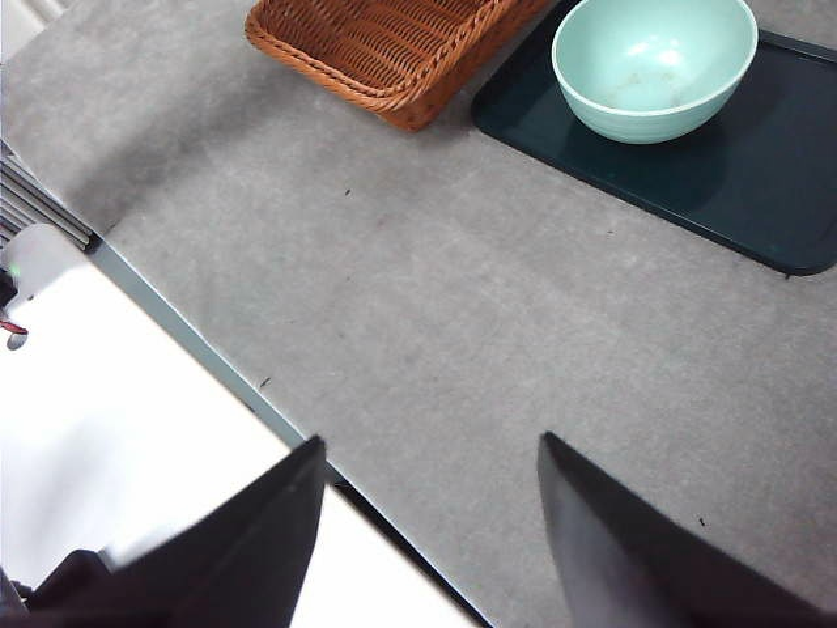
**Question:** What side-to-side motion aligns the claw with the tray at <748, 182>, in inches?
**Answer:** That's 7.8 in right.

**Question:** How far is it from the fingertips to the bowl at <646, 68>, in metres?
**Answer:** About 0.391 m.

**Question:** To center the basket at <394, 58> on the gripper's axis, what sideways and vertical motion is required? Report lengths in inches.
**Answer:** You'd move 1.1 in left and 3.6 in up.

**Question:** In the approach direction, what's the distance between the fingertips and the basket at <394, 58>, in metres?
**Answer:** I'd say 0.426 m.

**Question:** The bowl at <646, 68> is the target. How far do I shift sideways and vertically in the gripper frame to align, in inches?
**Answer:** You'd move 6.1 in right and 3.2 in up.

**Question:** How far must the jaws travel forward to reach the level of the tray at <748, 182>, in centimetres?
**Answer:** Something like 26.8 cm.

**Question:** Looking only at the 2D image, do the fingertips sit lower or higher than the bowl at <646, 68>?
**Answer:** In the 2D image, the fingertips appear lower than the bowl at <646, 68>.

